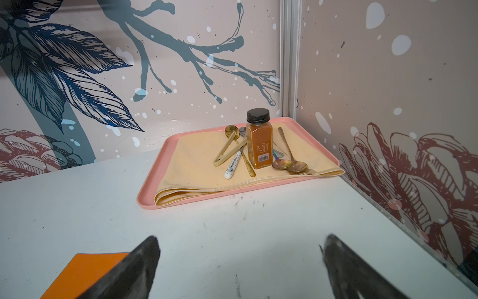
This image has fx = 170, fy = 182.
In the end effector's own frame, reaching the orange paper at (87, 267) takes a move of 20.1 cm left, 14.1 cm down and 6.7 cm forward.
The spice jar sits 22.9 cm from the gripper's fingertips.
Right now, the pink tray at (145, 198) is 27.9 cm from the gripper tips.
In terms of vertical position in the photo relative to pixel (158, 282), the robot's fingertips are further up.
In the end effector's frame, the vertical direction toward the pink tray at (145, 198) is down.
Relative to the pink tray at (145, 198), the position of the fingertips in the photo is lower.
